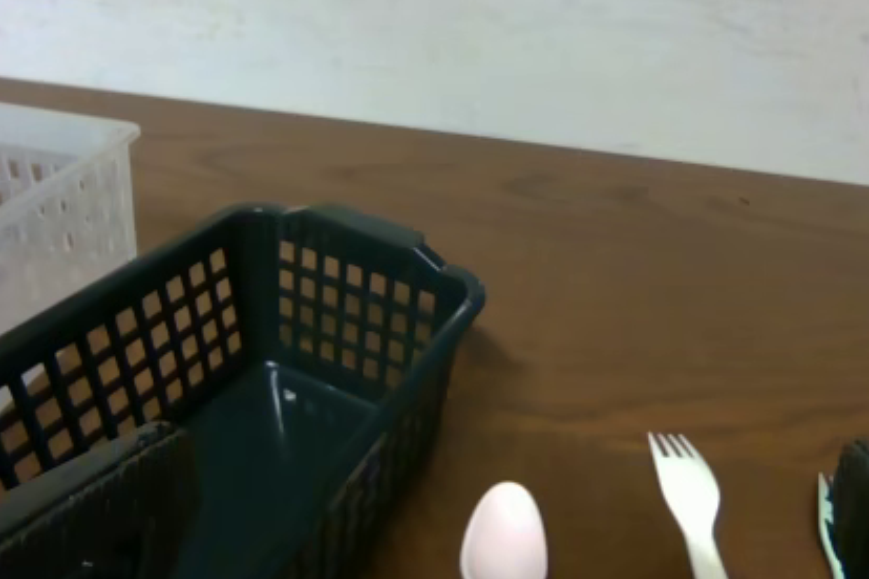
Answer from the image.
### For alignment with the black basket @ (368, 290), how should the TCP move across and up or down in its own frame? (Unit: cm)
Left 6.3 cm, down 7.6 cm

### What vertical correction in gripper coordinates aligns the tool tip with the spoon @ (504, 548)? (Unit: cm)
Down 14.8 cm

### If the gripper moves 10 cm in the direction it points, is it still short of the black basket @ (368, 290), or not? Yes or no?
Yes

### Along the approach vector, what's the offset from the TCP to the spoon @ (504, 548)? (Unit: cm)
11.7 cm

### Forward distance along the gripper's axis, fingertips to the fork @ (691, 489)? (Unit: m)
0.156 m

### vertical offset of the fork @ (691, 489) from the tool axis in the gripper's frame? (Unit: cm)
Down 15.6 cm

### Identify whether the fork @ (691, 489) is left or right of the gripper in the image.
Right

